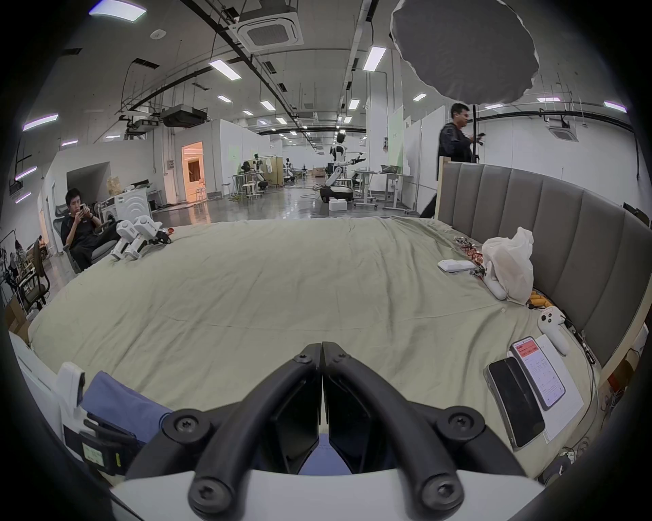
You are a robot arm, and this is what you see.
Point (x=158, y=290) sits 396 mm from the camera.
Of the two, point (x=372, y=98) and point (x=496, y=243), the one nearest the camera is point (x=496, y=243).
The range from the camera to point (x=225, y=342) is 282 mm.
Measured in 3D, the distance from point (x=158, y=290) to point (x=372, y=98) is 6423 mm.
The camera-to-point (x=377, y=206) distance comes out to 3752 mm.
